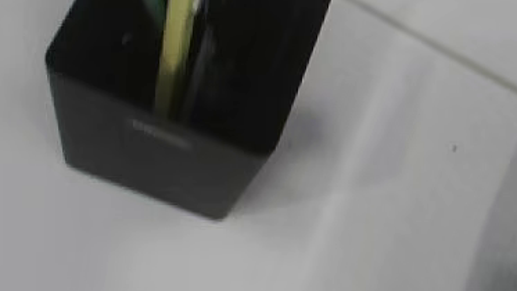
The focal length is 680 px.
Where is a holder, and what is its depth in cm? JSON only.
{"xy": [196, 164], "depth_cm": 23.8}
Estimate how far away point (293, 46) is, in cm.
24.1
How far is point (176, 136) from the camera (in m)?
0.219
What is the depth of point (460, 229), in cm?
34.5
